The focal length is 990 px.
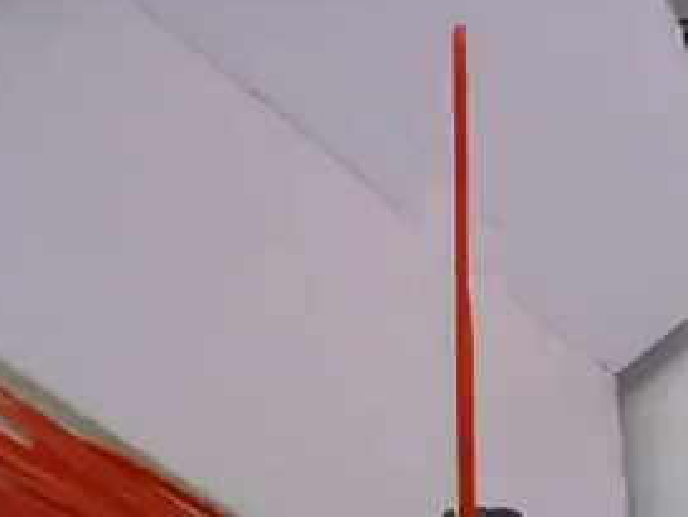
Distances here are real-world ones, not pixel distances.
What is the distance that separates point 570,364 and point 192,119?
41.1 cm

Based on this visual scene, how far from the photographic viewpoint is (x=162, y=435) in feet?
1.82

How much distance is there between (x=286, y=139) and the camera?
839 millimetres

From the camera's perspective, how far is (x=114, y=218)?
0.64m

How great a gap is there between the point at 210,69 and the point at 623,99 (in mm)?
345

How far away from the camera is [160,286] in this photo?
0.63 metres

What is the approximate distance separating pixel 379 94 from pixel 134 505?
437mm

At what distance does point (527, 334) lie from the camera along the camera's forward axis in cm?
89.7

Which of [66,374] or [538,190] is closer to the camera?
[66,374]

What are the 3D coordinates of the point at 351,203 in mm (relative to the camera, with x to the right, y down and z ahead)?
(8, -47, 840)

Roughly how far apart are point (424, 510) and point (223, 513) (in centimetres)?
16.4

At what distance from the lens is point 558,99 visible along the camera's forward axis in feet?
2.66

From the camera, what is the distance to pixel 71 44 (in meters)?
0.73

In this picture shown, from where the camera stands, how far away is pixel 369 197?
34.07 inches

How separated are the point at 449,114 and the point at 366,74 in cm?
7.8

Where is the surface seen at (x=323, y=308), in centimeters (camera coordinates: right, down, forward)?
(-1.3, 3.5, 72.2)

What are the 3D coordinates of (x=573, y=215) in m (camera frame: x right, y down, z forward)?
(0.205, -0.038, 0.867)

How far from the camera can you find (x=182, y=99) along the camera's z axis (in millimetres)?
777

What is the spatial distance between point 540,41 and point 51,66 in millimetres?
371
